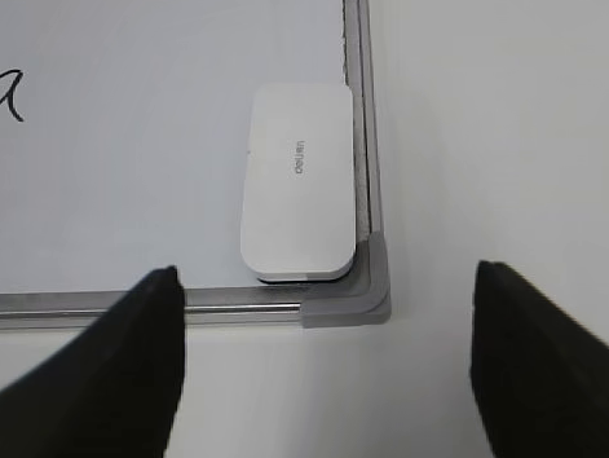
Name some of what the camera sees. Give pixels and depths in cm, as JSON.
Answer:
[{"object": "grey corner cap", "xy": [354, 299], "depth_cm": 33.0}]

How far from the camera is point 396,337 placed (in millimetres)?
333

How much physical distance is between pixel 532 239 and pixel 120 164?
0.25 meters

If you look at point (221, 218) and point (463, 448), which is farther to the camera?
point (221, 218)

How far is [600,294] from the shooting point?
33.3 centimetres

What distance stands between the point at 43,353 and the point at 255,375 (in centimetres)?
11.3

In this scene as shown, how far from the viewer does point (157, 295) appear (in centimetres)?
10.5

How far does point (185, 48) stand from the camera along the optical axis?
1.461 feet

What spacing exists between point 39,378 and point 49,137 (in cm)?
36.3

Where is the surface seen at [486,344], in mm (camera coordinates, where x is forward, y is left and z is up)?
(112, -32, -20)

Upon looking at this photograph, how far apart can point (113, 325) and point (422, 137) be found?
323 mm

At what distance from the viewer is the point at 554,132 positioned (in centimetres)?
38.7

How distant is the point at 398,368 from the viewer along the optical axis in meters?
0.33

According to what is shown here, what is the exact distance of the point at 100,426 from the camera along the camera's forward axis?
8.2 cm

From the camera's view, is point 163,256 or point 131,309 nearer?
point 131,309

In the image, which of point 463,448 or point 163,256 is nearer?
point 463,448

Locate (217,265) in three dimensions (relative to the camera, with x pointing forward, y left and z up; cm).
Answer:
(35.5, 4.8, -2.0)

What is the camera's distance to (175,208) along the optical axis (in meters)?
0.38
